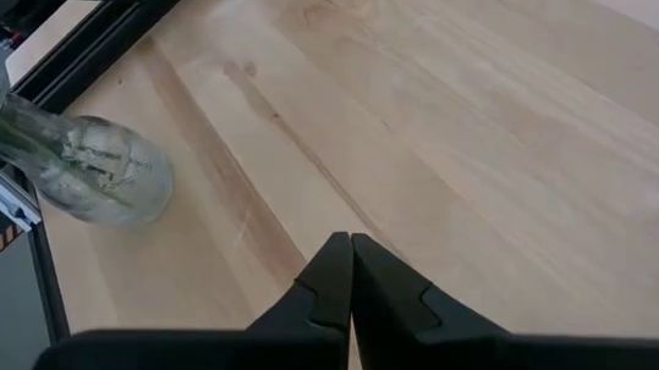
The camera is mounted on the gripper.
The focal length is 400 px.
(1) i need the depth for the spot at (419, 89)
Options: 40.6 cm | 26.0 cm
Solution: 26.0 cm
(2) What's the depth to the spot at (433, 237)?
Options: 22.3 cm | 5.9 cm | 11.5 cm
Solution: 22.3 cm
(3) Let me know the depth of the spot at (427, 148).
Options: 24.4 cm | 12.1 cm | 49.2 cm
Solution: 24.4 cm
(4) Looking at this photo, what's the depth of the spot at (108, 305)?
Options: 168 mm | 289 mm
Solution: 289 mm
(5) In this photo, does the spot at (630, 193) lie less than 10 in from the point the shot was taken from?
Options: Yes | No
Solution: Yes
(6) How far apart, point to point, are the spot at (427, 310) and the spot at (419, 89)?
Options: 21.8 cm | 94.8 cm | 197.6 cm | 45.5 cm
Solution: 21.8 cm
